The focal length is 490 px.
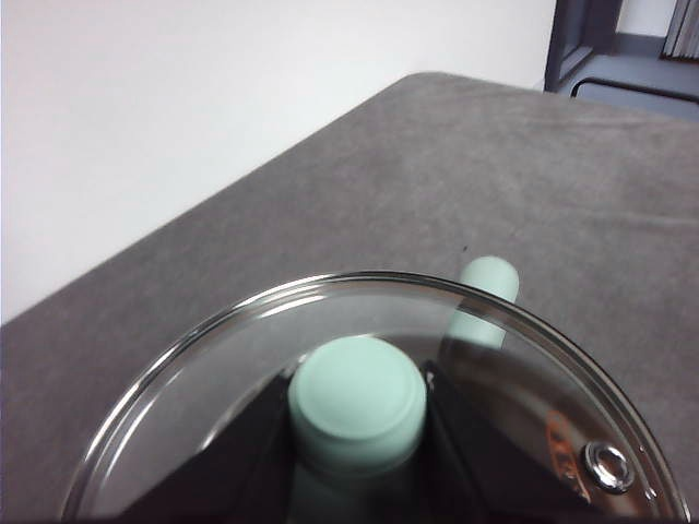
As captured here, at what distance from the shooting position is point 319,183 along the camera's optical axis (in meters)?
0.575

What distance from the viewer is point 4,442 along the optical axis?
349mm

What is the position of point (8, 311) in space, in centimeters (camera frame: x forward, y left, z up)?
(44.3, 31.1, -4.3)

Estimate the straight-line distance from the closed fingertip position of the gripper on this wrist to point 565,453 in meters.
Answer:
0.066

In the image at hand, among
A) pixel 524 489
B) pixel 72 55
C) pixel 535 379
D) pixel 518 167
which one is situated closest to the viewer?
pixel 524 489

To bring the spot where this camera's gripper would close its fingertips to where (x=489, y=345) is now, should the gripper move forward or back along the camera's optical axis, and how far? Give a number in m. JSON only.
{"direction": "forward", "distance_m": 0.053}

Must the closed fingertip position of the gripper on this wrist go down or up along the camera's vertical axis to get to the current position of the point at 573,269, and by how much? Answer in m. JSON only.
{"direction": "up", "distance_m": 0.024}

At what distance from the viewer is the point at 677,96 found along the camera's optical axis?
1.417 meters

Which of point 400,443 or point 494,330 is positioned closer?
point 400,443

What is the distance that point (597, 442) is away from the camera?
0.144 m

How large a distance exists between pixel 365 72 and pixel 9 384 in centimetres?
56.6

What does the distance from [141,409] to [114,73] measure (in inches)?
14.87

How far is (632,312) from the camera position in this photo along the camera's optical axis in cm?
39.8

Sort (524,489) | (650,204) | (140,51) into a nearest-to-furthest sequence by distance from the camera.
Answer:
(524,489), (140,51), (650,204)

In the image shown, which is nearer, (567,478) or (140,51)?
(567,478)

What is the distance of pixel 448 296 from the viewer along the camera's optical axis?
19.2cm

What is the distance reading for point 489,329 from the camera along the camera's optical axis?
0.591 ft

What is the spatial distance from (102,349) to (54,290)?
0.109 meters

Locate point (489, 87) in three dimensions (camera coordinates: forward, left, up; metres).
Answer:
(0.742, -0.197, 0.261)

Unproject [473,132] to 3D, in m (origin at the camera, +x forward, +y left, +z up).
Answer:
(0.643, -0.150, 0.169)

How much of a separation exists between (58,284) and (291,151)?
1.001 feet

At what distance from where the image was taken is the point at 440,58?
85.8 cm

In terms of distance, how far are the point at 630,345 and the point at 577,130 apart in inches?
13.71

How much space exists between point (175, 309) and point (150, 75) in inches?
8.66

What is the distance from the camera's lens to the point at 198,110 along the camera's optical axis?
520 millimetres

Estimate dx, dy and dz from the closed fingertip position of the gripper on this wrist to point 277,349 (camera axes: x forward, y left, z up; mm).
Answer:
(60, 30, -3)

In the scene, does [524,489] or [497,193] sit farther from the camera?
[497,193]
